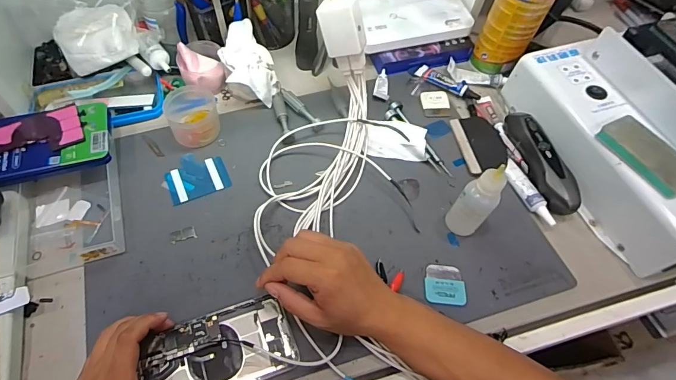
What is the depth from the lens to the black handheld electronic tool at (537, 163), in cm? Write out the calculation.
Edges: (510, 112), (574, 212)
Real size across the line of sight ≈ 14.1 cm
Size in pixels = √((574 − 510)² + (212 − 112)²) = 119 px
Focal length ≈ 390 px
Depth = focal length × real size / size in pixels = 390 × 14.1 / 119 = 46.2 cm
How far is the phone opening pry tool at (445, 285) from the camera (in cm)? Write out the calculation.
Edges: (424, 285), (465, 285)
Real size across the line of sight ≈ 4.3 cm
Size in pixels = 465 − 424 = 41 px
Depth = focal length × real size / size in pixels = 390 × 4.3 / 41 = 40.9 cm
